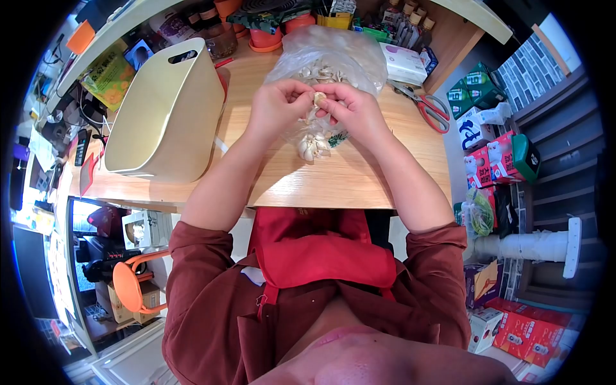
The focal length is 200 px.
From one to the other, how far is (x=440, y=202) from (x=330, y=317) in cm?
24.1

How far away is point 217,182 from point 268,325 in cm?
20.3

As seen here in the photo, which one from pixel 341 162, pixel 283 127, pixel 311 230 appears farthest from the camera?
pixel 311 230

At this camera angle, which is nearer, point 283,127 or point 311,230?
point 283,127

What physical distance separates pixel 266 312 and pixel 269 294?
5.5 cm

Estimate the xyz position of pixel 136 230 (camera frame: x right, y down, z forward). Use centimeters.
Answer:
(-112.6, 22.1, 89.5)

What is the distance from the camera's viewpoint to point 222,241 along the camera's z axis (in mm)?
289

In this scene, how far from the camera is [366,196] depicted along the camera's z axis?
0.338m

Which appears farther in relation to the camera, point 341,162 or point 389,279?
point 341,162

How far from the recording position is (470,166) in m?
1.076

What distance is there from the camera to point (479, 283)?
0.781 m

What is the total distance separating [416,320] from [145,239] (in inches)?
49.80

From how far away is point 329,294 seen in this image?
0.227 m

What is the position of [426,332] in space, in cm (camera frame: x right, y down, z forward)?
(12.2, 14.2, 14.1)

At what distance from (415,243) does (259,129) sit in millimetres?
304

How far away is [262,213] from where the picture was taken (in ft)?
1.863

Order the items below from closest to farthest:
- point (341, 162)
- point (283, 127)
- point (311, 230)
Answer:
point (283, 127) < point (341, 162) < point (311, 230)

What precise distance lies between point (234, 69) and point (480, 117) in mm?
1424

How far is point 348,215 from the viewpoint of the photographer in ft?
2.085

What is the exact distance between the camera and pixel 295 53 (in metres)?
0.227

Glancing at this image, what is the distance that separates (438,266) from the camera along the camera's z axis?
0.242 m

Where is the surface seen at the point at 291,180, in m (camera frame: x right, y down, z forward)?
(-0.032, -0.027, 0.340)
